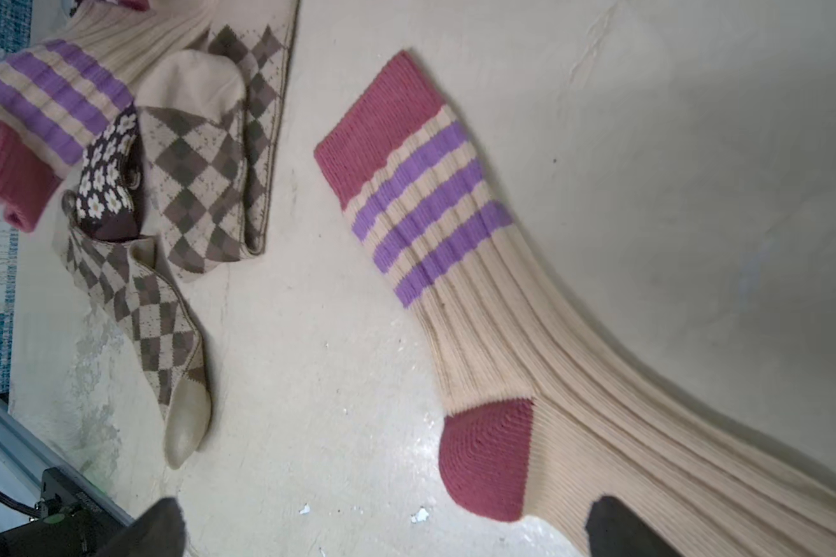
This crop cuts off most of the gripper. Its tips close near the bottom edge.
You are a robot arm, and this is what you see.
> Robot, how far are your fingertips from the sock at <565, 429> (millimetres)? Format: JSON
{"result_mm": 110}
